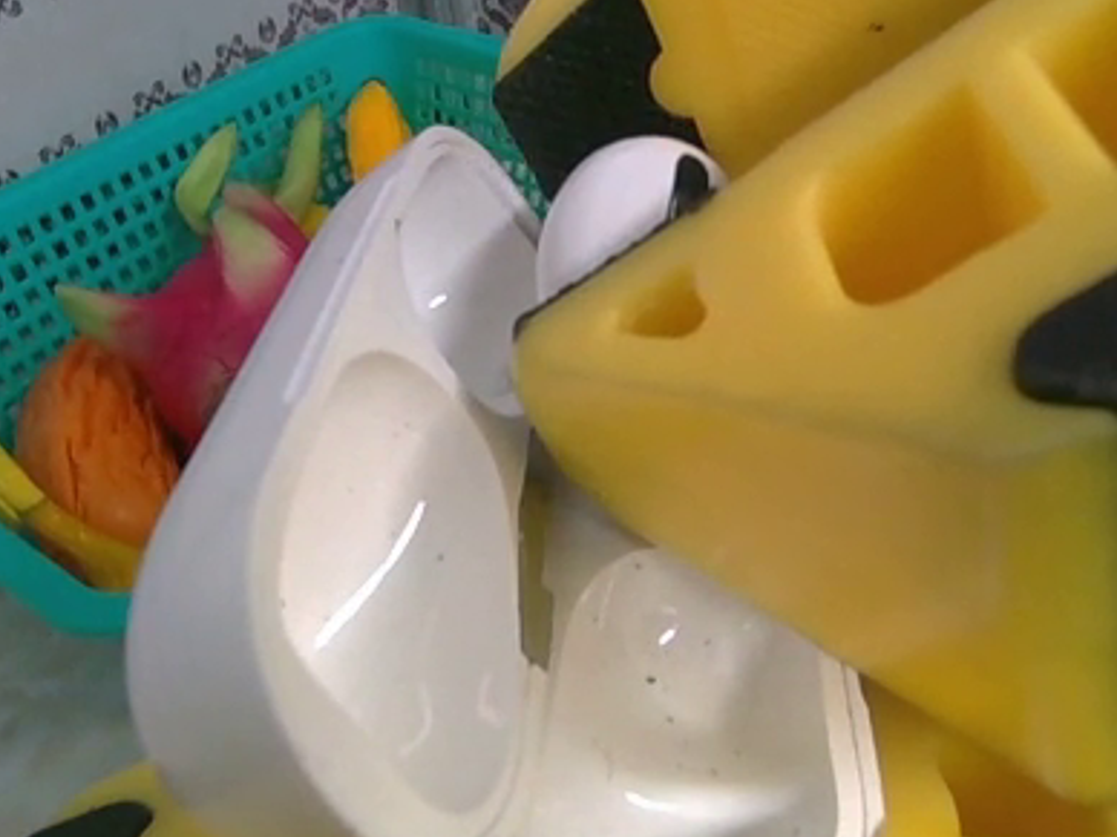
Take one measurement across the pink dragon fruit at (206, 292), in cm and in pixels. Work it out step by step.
True size ≈ 8.7 cm
Endpoints: (128, 364), (289, 216)
Size in pixels = sqrt((289 - 128)^2 + (364 - 216)^2) = 219 px
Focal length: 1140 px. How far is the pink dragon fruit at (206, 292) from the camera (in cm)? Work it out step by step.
Depth = focal length * true size / size in pixels = 1140 * 8.7 / 219 = 45.3 cm
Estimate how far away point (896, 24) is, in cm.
8.8
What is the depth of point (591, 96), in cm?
9.2
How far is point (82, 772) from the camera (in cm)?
39.4
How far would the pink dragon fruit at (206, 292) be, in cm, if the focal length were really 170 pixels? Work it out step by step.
Depth = focal length * true size / size in pixels = 170 * 8.7 / 219 = 6.8 cm
